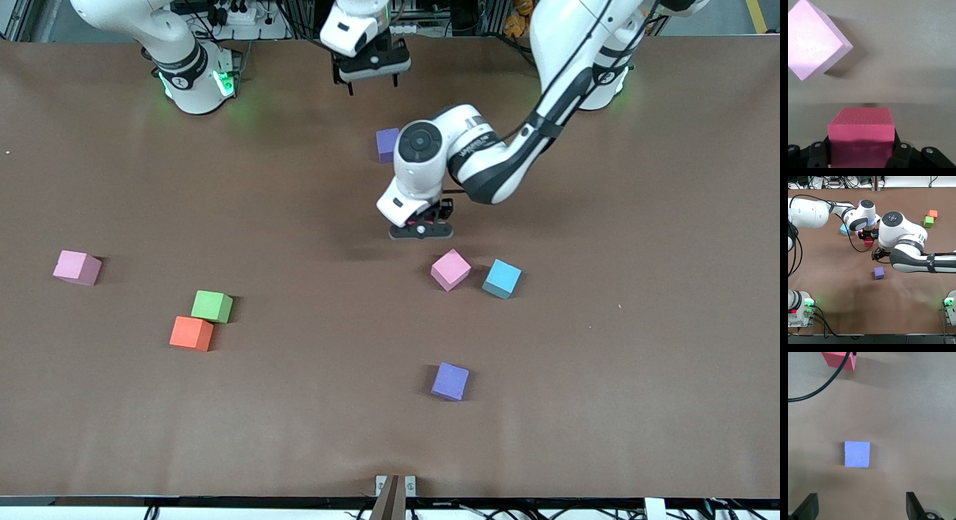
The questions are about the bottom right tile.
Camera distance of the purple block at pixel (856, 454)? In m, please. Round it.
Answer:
The camera is 0.36 metres from the purple block at pixel (856, 454).
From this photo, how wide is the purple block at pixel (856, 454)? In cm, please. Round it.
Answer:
6 centimetres or so.
